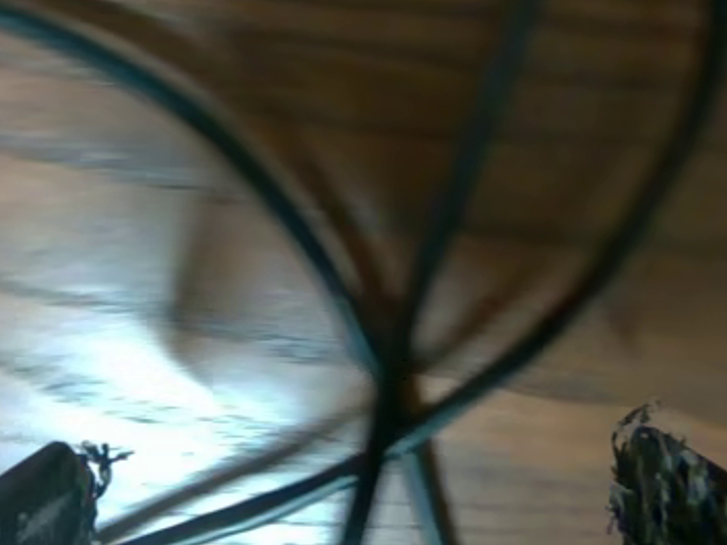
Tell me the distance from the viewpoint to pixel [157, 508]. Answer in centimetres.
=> 13.1 cm
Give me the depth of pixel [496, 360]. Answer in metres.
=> 0.125 m
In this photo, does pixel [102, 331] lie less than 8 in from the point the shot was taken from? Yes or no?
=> yes
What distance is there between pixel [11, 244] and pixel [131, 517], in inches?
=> 2.3 in
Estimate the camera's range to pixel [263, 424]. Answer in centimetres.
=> 12.7 cm
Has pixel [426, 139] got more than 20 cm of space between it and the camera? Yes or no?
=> no
